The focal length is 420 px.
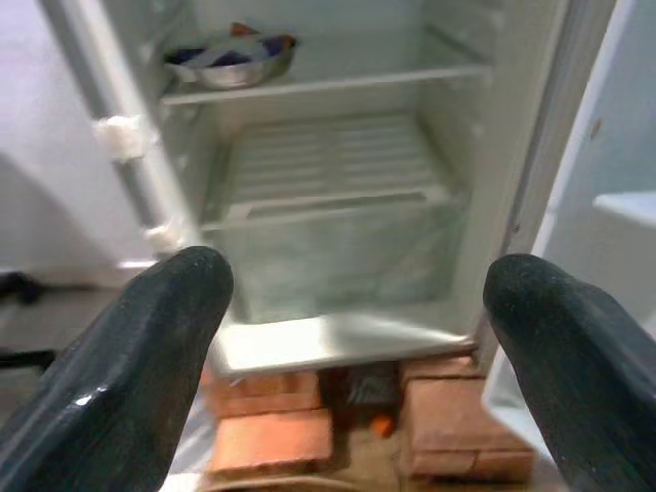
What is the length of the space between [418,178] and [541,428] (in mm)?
545

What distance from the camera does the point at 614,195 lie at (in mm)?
342

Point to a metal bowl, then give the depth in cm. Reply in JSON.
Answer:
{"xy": [231, 63], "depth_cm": 45.4}

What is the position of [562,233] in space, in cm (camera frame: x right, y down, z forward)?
(21.0, -1.3, 37.2)

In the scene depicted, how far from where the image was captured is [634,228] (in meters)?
0.344

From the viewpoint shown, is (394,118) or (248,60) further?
(394,118)

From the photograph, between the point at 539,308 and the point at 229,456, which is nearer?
the point at 539,308

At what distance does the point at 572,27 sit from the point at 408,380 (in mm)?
540

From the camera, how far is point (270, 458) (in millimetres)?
731

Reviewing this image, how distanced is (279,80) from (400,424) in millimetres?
594

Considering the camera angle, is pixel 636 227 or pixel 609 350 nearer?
pixel 609 350

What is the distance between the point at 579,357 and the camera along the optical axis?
66 millimetres

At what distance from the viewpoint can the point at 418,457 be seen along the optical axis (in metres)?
0.674

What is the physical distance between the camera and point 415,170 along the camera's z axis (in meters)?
0.614

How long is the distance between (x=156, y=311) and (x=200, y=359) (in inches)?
0.99

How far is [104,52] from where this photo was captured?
35.3cm

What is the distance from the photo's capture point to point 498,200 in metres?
0.515

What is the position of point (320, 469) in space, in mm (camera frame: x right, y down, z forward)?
(-14, 400, 749)
